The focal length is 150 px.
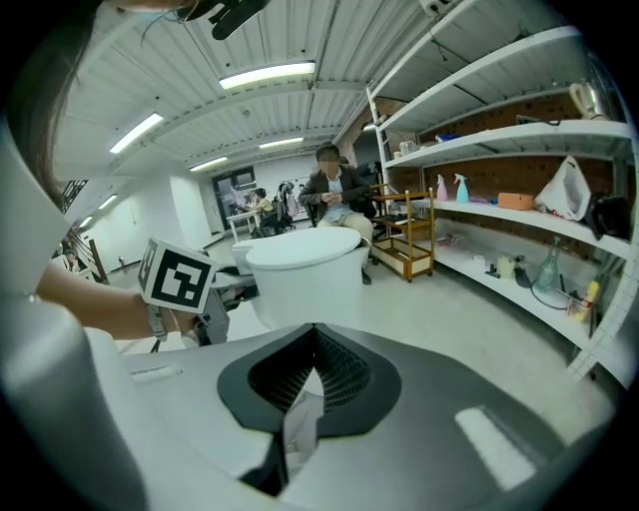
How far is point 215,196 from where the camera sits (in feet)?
15.190

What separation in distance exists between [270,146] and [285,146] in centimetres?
46.5

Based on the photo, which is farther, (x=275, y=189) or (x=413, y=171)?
(x=275, y=189)

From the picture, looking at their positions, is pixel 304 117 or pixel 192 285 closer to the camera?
pixel 192 285

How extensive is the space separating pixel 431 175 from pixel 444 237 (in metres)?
0.811

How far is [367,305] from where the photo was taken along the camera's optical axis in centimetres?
100.2

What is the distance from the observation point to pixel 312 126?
3.421 meters

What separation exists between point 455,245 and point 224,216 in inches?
240.80

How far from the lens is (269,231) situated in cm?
288.4

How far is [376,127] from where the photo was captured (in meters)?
1.298

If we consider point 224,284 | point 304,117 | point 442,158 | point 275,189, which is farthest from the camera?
point 275,189

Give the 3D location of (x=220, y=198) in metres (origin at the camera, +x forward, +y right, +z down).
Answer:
(4.656, -3.478, -1.927)

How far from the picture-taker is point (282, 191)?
285.2 centimetres

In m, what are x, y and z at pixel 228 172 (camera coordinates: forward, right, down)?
(4.448, -3.131, -2.793)

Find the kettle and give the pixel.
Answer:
(589, 101)

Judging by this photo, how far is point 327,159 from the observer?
1078mm

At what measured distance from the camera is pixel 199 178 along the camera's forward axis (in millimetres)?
4100

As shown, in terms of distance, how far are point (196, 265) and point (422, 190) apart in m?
2.238
